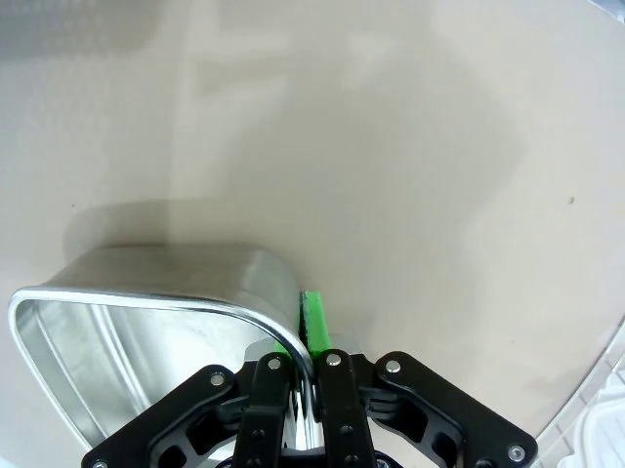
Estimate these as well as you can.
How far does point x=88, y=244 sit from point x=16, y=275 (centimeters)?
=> 6.7 cm
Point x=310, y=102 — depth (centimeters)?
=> 11.7 cm
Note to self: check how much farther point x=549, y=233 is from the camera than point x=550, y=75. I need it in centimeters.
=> 2.7 cm
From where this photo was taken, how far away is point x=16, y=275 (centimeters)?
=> 14.7 cm
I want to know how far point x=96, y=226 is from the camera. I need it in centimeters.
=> 13.6 cm
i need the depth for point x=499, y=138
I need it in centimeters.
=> 12.1 cm
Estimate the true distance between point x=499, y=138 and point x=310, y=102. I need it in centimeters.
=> 7.4 cm
